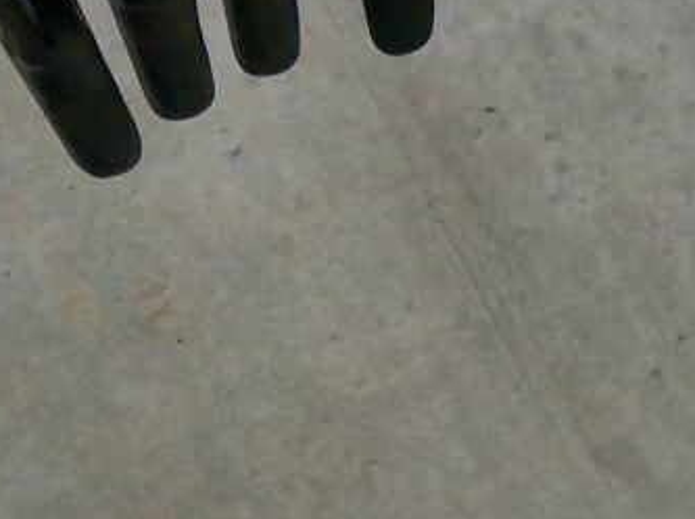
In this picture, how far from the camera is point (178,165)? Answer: 68.3 cm
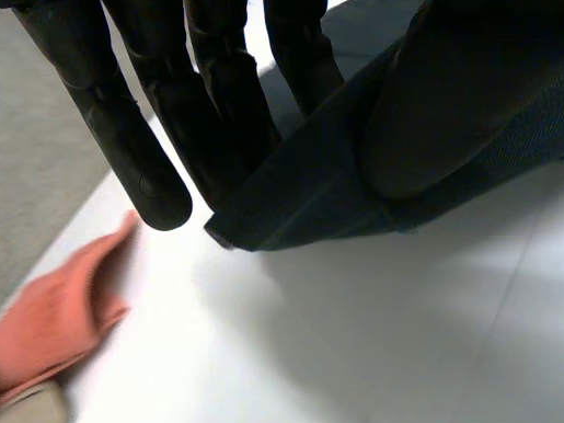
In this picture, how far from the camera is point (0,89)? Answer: 50.1 cm
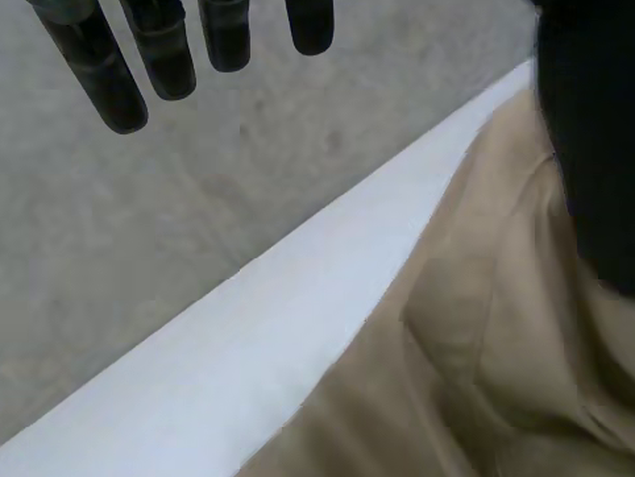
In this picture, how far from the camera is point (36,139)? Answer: 58.1 cm
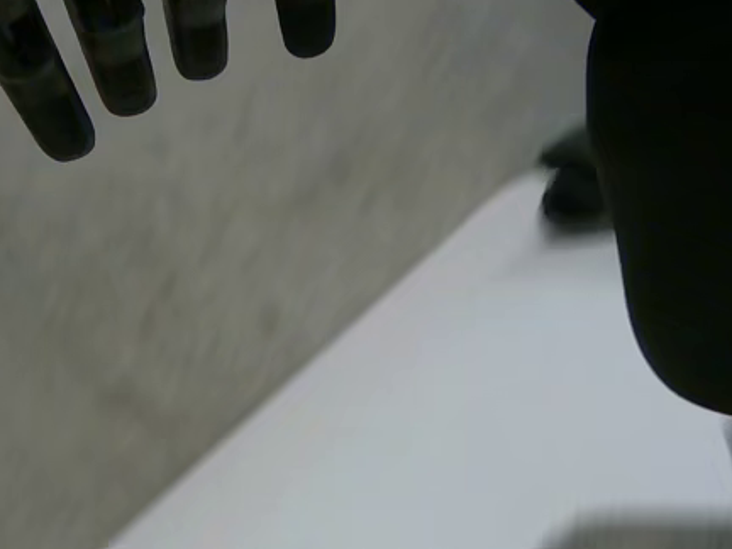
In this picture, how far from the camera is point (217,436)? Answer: 69.0 cm
